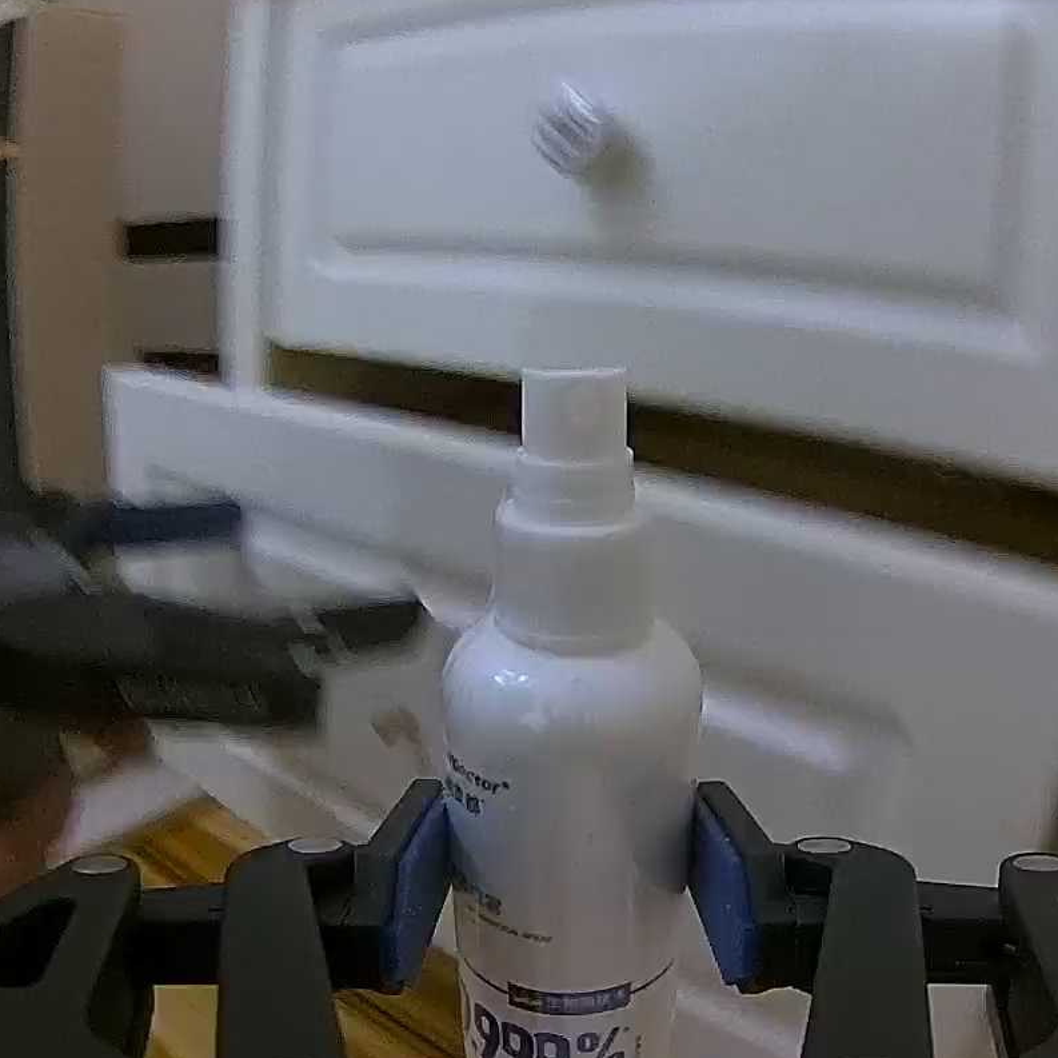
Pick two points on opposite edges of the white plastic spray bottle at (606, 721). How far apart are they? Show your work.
True size ≈ 2.9 cm
Endpoints: (443, 721), (699, 721)
Apparent size = 699 - 443 = 256 px
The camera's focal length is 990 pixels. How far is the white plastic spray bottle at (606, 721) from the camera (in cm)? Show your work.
Distance = focal length · true size / apparent size = 990 · 2.9 / 256 = 11.2 cm
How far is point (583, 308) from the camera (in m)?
0.349
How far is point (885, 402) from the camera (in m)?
0.290
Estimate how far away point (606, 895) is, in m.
0.115
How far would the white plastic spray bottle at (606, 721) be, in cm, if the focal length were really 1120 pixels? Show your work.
Distance = focal length · true size / apparent size = 1120 · 2.9 / 256 = 12.7 cm
